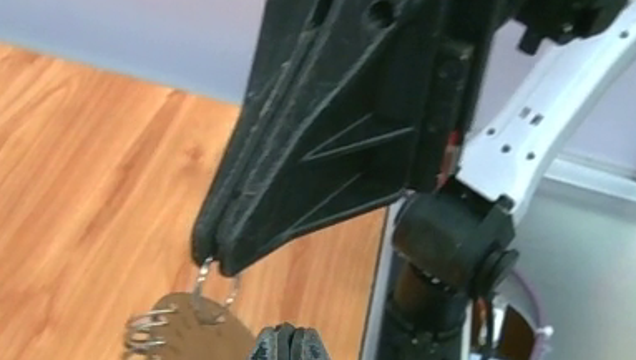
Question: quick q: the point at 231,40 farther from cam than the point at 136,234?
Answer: Yes.

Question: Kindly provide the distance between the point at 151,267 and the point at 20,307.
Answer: About 112 mm.

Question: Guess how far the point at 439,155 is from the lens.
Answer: About 237 mm.

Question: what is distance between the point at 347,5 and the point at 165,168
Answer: About 536 mm.

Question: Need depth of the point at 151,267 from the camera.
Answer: About 614 mm.

